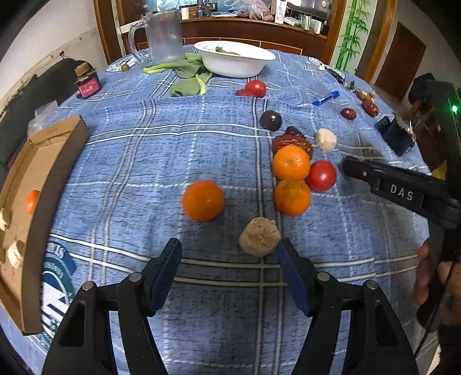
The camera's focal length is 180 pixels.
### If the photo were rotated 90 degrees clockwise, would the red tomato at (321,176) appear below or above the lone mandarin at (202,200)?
below

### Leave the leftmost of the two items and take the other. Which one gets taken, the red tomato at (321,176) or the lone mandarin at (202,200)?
the red tomato

